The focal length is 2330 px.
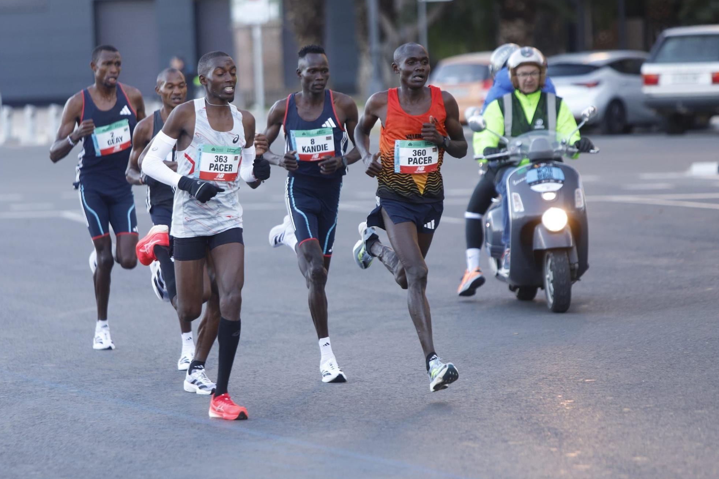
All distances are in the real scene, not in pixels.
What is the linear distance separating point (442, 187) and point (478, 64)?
125 feet

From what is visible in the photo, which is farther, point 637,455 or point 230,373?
point 230,373

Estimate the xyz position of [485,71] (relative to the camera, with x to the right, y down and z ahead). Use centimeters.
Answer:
(277, -370, 5134)

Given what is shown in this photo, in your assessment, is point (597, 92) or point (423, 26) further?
point (423, 26)

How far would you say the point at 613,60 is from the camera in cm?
4969

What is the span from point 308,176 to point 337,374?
1331 millimetres

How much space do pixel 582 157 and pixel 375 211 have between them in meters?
28.7

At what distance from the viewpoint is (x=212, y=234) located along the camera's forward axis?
39.5ft

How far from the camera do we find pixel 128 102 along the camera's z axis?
16.3 metres

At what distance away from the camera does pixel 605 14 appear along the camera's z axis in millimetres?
76629

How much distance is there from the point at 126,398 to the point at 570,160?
2599 centimetres

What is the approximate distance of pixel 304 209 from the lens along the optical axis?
44.7 ft

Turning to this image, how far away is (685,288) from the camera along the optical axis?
18190 millimetres

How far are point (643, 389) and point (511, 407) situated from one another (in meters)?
0.85

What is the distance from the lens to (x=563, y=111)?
17704 millimetres

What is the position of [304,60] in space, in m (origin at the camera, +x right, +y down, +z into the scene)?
(-0.32, -1.03, 13.45)

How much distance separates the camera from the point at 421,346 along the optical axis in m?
13.9

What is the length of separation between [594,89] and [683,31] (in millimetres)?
2636

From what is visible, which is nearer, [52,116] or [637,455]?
[637,455]

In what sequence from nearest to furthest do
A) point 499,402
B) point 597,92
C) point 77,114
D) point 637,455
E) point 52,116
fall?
point 637,455, point 499,402, point 77,114, point 597,92, point 52,116

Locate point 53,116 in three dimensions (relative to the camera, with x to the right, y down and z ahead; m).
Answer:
(-7.50, -3.00, 57.15)

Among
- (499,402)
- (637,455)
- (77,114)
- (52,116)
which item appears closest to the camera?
(637,455)

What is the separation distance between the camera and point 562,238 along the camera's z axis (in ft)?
54.2
